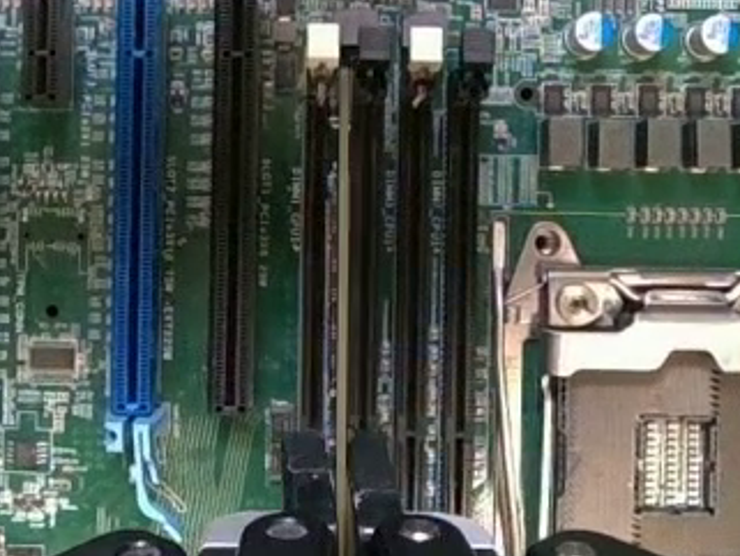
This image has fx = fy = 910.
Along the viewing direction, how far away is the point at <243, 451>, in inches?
7.8 in
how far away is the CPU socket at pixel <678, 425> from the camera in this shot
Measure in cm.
20.6 cm
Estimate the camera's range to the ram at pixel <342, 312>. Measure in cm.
19.3 cm
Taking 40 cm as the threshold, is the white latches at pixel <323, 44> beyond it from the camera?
No
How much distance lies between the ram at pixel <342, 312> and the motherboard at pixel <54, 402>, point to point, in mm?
66 mm
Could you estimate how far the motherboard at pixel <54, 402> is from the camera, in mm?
194 mm
